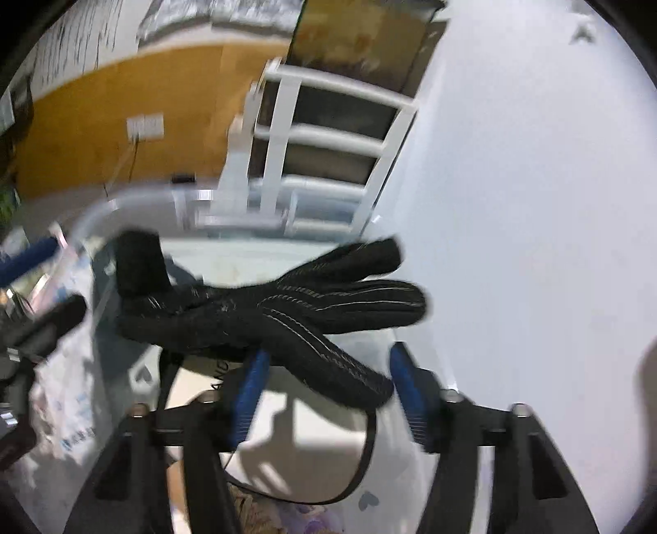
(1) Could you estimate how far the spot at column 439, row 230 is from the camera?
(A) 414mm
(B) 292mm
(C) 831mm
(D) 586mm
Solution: (B) 292mm
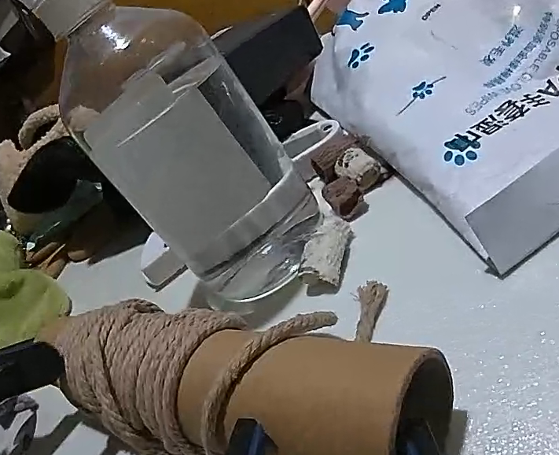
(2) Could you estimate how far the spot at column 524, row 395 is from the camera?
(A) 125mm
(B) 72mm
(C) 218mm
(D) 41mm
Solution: (A) 125mm
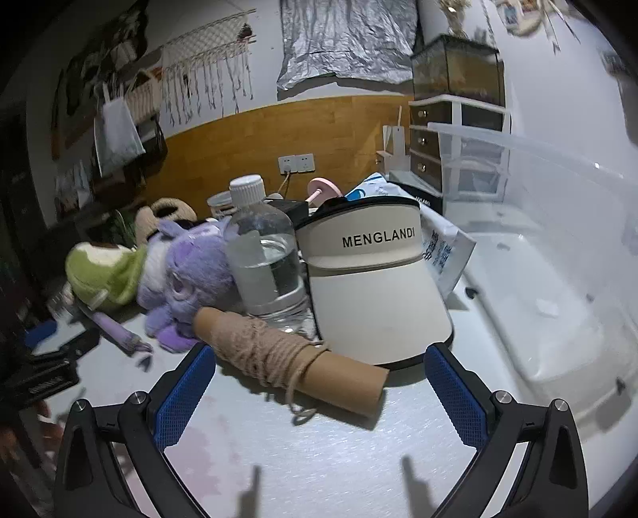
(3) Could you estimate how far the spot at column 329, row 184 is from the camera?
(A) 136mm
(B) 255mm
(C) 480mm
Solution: (C) 480mm
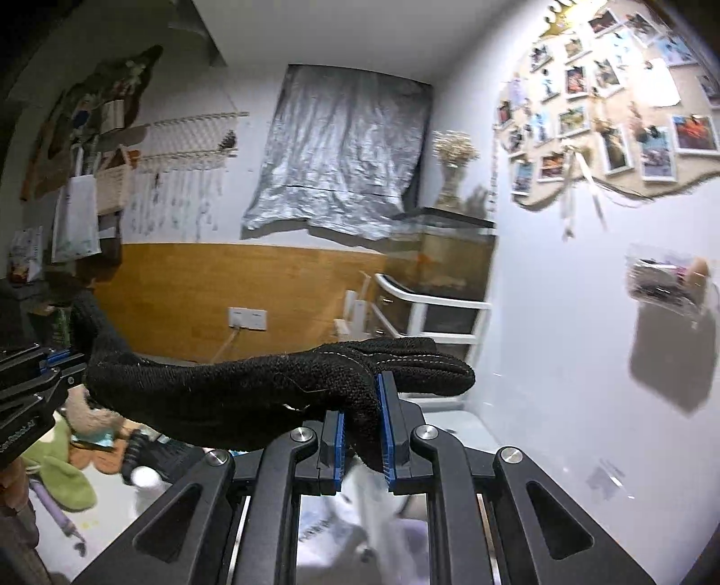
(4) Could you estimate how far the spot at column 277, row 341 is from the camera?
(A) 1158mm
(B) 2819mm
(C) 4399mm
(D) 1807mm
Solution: (A) 1158mm
